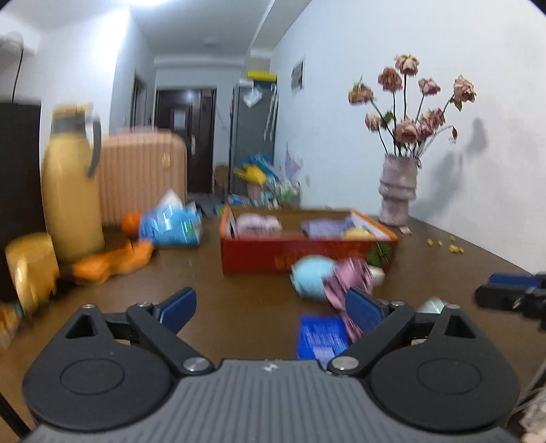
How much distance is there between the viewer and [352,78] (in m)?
1.336

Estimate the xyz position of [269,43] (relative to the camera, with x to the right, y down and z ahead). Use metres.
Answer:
(-0.043, -2.617, 2.922)

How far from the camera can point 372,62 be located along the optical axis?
1.120 m

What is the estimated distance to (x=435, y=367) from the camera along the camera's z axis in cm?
4.9

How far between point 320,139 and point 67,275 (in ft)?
6.128

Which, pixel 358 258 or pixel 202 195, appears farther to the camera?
pixel 202 195

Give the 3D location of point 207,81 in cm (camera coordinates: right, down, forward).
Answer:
(-122.2, -273.9, 411.7)

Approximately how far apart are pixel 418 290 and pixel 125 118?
346.7 cm

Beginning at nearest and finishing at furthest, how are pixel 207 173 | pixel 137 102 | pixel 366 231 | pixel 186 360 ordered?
pixel 186 360 → pixel 366 231 → pixel 137 102 → pixel 207 173

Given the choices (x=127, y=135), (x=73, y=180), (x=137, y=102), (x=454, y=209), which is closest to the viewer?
(x=73, y=180)

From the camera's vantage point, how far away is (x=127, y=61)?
2.285 metres

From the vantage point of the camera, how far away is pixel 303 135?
7.195ft

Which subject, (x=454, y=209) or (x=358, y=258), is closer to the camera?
(x=358, y=258)

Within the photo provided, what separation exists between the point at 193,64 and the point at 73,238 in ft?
15.179

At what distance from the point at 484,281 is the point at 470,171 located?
17.81 inches

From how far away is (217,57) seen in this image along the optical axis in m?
3.781

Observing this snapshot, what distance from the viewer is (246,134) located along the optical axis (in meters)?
3.035

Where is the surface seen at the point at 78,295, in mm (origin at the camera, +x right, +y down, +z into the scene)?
(-300, 104, 300)

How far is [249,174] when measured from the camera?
285.1 centimetres

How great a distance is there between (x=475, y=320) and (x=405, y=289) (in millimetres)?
146

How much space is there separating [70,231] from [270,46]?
148.49 inches

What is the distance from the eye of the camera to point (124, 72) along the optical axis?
229.8 cm

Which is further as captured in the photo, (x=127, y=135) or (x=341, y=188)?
(x=341, y=188)
